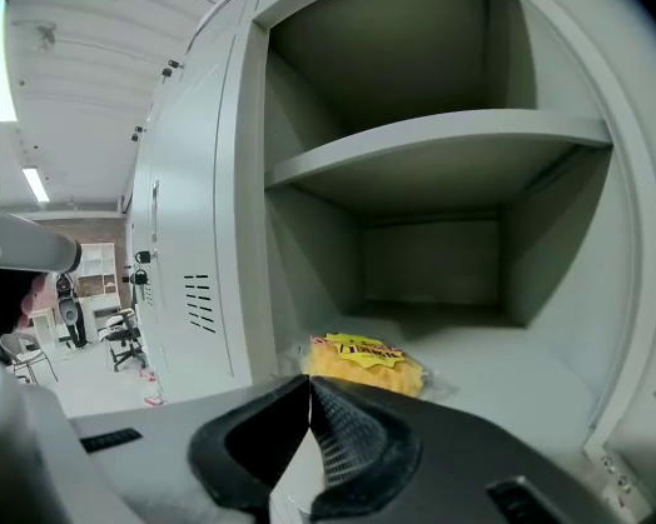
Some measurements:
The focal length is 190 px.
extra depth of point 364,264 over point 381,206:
12.7 centimeters.
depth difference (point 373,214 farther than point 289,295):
21.1 centimeters.
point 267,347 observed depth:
14.7 centimeters.
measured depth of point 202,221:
15.7 centimeters.
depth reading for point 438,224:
40.5 centimeters.
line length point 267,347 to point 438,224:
43.2 centimeters.
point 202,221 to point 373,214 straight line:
36.1 centimeters.
